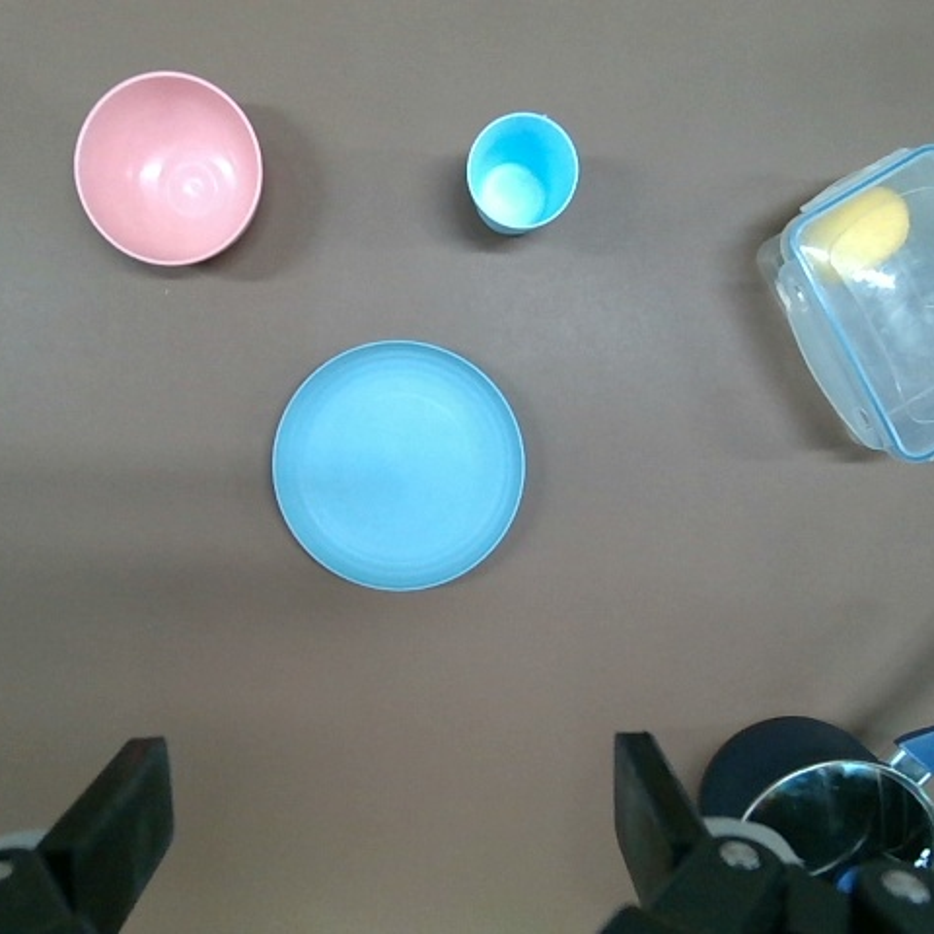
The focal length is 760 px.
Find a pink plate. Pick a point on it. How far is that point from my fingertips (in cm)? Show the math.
Where the fingertips would meet: at (395, 744), depth: about 16.4 cm
Pink plate: at (170, 156), depth: about 57.4 cm
Forward = object depth - fingertip depth = 57.4 - 16.4 = 41.0 cm
Right of the fingertips: about -20.0 cm
Down from the fingertips: about -30.0 cm
Straight-line distance = sqrt(forward^2 + right^2 + down^2) = sqrt(41.0^2 + (-20.0)^2 + (-30.0)^2) = 54.6 cm
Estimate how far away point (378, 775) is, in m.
0.647
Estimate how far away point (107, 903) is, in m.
0.121
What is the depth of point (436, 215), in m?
0.591
